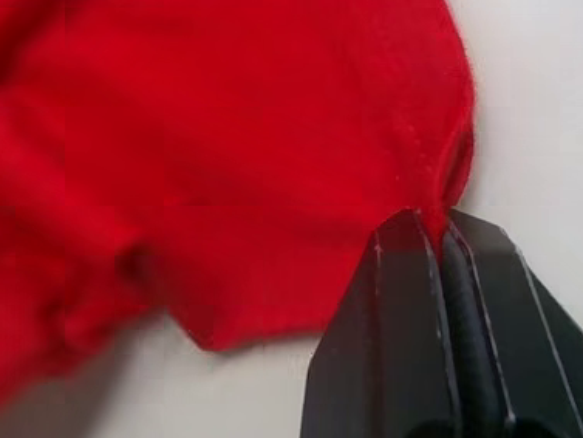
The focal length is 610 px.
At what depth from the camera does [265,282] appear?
112mm

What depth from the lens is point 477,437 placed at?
6.1 cm

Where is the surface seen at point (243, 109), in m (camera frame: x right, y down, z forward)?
(-0.009, -0.021, 0.117)

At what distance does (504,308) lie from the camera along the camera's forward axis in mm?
66

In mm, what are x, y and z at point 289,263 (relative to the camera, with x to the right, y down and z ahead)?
(0, 8, 111)

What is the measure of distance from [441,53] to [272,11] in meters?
0.037

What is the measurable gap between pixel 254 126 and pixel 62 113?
4.8 centimetres

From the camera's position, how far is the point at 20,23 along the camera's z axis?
0.471ft

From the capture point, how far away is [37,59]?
0.468ft

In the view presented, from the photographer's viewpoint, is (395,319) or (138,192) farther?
(138,192)

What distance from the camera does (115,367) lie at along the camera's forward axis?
132 millimetres

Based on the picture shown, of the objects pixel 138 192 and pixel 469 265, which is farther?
pixel 138 192

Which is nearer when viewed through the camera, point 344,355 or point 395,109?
point 344,355

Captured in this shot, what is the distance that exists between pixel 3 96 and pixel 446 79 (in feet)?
0.338

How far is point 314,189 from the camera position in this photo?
107 millimetres

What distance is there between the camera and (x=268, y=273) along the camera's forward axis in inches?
4.42

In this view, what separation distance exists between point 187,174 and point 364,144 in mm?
36
